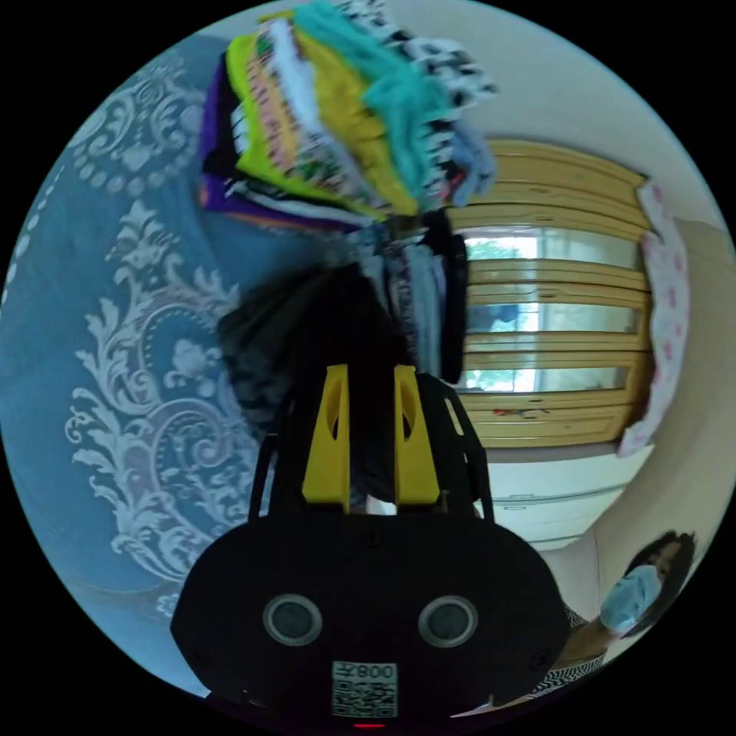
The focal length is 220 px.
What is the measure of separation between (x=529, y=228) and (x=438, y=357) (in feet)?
3.11

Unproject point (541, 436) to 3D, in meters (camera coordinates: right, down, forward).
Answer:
(1.256, 0.445, 1.239)

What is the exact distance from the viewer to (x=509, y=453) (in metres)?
1.40

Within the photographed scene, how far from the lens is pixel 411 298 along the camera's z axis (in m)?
0.59

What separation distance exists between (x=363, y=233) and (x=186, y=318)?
61.6 centimetres

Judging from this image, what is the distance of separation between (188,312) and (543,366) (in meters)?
1.56

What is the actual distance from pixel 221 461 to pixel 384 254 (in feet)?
2.06

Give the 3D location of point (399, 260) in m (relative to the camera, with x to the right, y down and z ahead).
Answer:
(0.082, -0.327, 0.557)

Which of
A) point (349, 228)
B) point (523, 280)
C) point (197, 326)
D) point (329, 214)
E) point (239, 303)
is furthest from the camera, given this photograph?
point (523, 280)

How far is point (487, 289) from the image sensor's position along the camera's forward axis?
1.04 meters

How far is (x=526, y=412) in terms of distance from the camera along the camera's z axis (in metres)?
1.25

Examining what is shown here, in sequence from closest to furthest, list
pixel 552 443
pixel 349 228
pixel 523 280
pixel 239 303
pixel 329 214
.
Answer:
pixel 239 303 < pixel 329 214 < pixel 349 228 < pixel 523 280 < pixel 552 443

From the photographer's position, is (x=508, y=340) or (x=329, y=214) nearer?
(x=329, y=214)

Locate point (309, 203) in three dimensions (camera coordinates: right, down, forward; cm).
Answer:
(-9.2, -26.1, 25.8)

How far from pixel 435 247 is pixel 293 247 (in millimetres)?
387

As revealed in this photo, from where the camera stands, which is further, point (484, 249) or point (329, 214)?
point (484, 249)

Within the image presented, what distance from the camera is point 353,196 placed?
252 millimetres

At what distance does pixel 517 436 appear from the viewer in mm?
1341

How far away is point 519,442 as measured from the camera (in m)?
1.35

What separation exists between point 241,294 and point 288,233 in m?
0.17

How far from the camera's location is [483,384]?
1.33 meters

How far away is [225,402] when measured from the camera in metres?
0.23

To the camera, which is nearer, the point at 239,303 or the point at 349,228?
the point at 239,303
